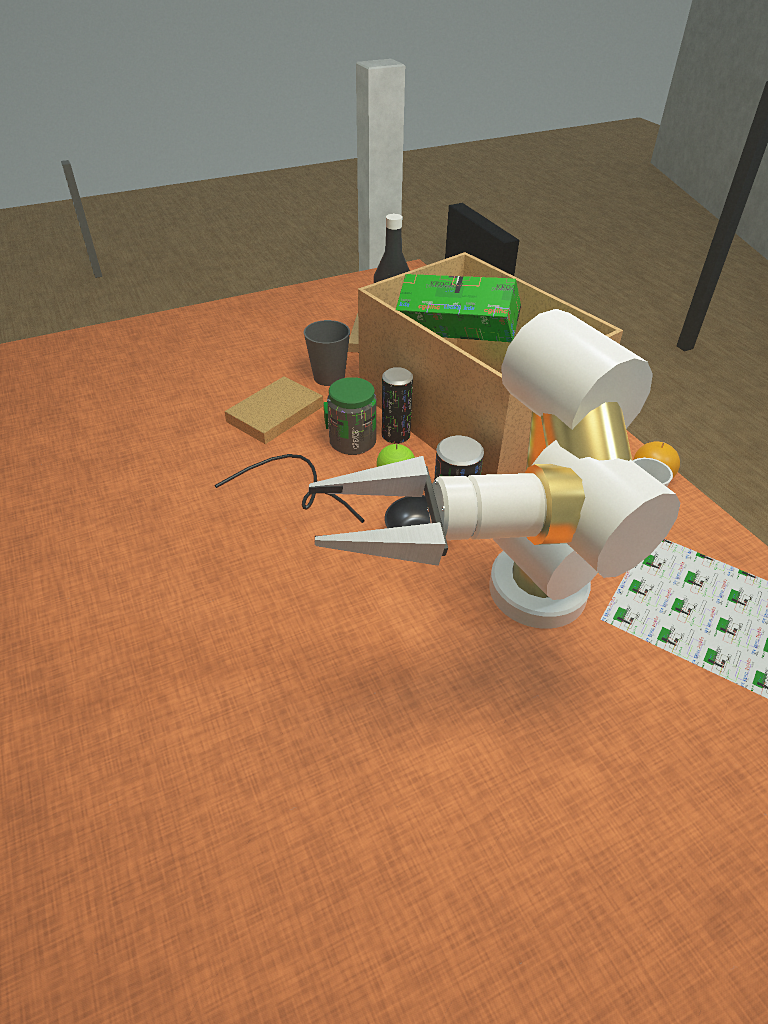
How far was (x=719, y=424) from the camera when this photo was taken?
290.1cm

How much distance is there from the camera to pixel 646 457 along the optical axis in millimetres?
1151

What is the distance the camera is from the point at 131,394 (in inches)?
53.91

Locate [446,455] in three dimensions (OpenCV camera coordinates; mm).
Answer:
(97, -87, 1066)

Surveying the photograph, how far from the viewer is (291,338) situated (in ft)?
5.03

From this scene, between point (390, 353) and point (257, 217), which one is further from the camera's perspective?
point (257, 217)

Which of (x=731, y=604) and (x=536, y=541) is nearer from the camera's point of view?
(x=536, y=541)

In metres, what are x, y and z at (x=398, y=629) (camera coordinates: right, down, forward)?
(0.020, 0.164, 0.962)

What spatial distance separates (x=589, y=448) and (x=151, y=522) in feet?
2.36

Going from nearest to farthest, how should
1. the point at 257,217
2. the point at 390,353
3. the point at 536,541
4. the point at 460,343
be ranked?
the point at 536,541 → the point at 390,353 → the point at 460,343 → the point at 257,217

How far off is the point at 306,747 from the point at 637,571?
55.6cm

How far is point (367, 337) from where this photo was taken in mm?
1271

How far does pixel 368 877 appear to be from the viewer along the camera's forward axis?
0.73 meters

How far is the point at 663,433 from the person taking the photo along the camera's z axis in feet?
9.36

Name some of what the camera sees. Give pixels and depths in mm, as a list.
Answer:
- can (396, 405): 1199 mm
- cup (327, 354): 1335 mm

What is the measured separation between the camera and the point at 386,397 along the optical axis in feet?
3.93

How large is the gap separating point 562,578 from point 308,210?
169.02 inches

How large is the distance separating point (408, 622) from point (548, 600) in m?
0.20
